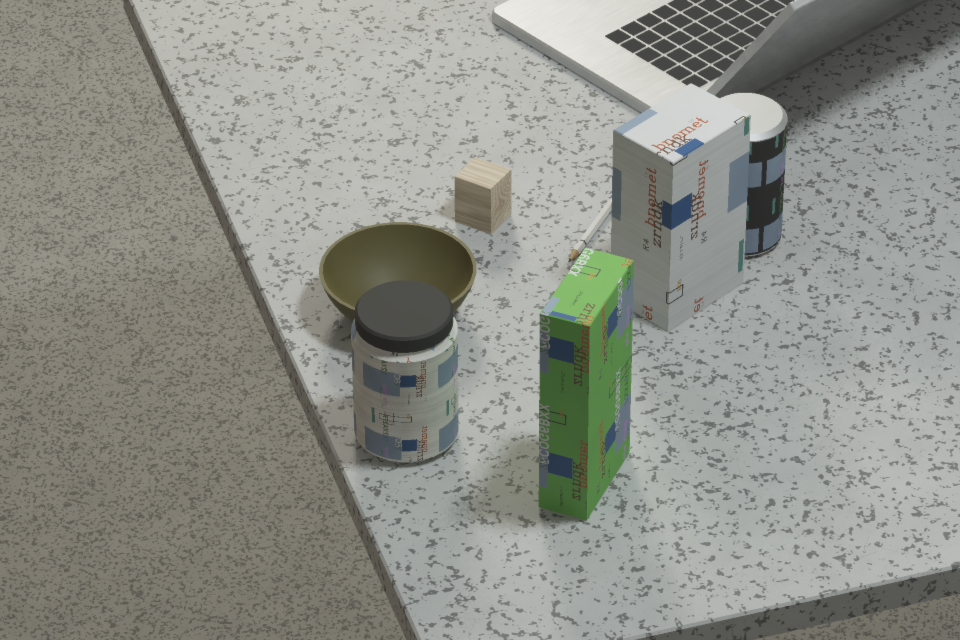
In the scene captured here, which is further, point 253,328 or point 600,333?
point 253,328

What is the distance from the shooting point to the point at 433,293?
2.946 meters

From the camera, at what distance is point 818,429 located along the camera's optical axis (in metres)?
3.009

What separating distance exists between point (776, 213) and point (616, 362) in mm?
326

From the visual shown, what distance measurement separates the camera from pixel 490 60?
11.187 ft

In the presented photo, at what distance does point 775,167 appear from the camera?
3135 millimetres

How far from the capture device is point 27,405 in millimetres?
4131

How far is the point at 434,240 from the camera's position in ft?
10.319

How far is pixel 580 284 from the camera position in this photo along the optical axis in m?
2.850

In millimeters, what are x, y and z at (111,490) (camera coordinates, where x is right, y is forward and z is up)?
(-378, 4021, -175)

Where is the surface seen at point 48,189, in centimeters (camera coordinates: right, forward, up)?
(-48.8, 443.8, 14.8)

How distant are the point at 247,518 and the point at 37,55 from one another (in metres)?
0.891

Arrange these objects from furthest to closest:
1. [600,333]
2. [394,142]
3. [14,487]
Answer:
[14,487] → [394,142] → [600,333]

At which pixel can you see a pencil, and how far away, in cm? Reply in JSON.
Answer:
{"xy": [591, 230], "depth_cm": 320.1}

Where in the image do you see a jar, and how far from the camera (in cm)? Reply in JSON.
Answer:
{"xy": [405, 371], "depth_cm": 291.8}

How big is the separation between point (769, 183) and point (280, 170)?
42.3 cm

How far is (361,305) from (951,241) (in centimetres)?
54.4

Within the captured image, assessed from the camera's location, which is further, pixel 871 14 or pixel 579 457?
pixel 871 14

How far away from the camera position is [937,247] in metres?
3.192
